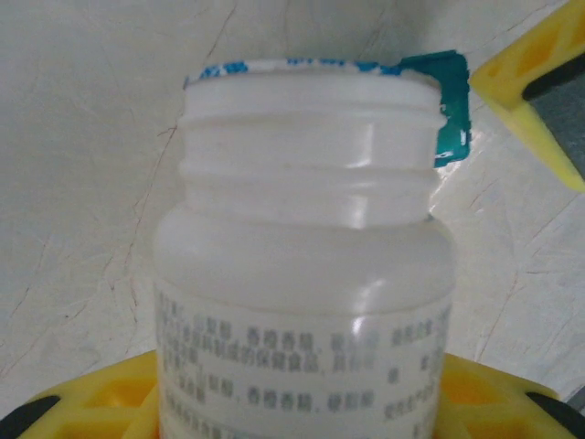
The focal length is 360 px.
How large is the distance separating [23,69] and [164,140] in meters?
0.06

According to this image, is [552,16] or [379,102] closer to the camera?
[379,102]

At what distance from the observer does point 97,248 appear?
15.4cm

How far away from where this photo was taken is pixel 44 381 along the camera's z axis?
0.548 ft

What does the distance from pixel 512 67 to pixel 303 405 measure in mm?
84

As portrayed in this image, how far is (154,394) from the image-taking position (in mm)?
65

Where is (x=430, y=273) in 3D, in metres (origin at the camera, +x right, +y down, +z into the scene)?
(0.021, 0.008, 0.052)

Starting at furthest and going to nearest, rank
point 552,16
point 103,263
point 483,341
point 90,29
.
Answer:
1. point 483,341
2. point 103,263
3. point 90,29
4. point 552,16

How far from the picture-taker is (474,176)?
16.2 cm

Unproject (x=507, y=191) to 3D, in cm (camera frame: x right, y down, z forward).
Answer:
(10.3, -1.4, 16.6)

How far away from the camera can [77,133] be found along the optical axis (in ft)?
0.46

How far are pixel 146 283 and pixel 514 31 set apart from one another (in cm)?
19.1

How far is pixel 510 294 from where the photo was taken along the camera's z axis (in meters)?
0.18

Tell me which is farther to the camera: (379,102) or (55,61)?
(55,61)

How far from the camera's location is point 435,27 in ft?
0.47

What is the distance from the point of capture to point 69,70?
0.444ft

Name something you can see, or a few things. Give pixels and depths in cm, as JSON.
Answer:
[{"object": "teal strip", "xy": [451, 101], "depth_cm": 13.1}, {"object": "white bottle", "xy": [306, 238], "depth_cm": 4.8}]

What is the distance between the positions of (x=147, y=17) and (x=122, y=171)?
59 millimetres
